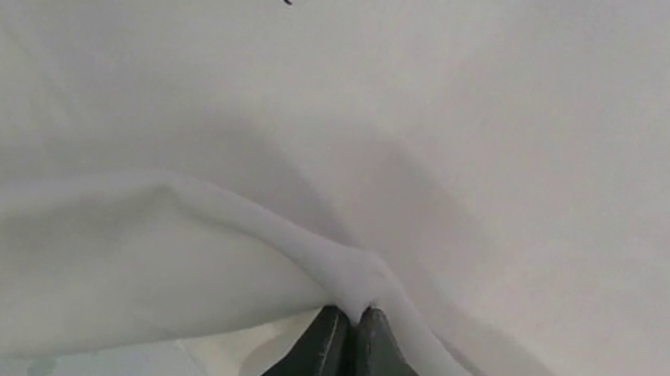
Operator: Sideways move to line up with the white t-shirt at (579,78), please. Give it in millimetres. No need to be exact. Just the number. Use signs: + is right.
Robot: 82
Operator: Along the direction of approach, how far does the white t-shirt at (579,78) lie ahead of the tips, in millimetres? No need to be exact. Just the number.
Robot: 112
